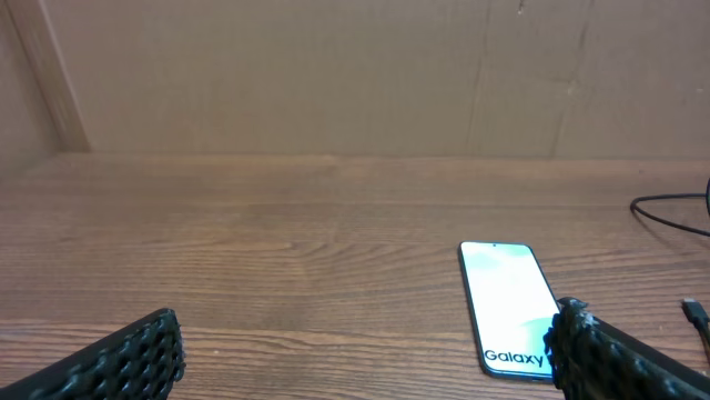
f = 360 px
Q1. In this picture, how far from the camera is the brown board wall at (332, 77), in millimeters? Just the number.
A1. 562

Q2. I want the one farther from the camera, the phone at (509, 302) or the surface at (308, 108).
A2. surface at (308, 108)

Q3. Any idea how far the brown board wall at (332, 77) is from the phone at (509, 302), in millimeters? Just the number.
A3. 412

